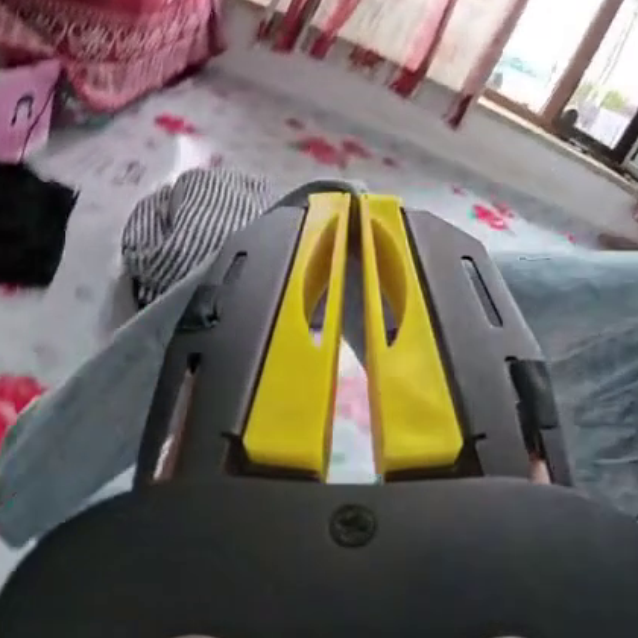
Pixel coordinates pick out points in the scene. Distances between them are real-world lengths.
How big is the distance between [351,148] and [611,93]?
162.2 cm

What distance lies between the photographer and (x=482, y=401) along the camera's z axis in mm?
73

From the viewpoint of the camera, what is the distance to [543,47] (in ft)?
5.277

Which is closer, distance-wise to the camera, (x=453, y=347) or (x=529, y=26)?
(x=453, y=347)

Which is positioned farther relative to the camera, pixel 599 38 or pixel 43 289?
pixel 599 38

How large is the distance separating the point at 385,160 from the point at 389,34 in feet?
1.722

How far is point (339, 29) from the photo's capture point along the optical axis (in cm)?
139.8

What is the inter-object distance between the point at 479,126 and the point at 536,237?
567 millimetres

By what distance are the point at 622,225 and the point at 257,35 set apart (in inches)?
88.08

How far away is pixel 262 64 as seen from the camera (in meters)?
1.507

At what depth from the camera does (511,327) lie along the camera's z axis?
0.269 feet

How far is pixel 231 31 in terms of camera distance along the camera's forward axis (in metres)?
1.411

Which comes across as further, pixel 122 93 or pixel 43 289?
pixel 122 93

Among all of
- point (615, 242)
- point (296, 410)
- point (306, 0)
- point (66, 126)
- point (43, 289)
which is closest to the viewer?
point (296, 410)

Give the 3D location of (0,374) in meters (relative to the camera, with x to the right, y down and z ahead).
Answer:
(-0.406, 0.098, 0.477)

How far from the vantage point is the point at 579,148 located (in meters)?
1.887

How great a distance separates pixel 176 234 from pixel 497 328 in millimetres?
556

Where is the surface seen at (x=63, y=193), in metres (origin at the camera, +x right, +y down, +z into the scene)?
(-0.458, -0.192, 0.662)

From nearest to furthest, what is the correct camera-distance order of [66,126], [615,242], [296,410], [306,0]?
[296,410]
[66,126]
[306,0]
[615,242]

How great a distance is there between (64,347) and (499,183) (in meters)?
1.925

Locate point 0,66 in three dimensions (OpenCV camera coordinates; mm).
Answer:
(-630, -421, 587)

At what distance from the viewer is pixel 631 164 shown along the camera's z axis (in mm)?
1922

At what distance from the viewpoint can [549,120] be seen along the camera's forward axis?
1855 mm
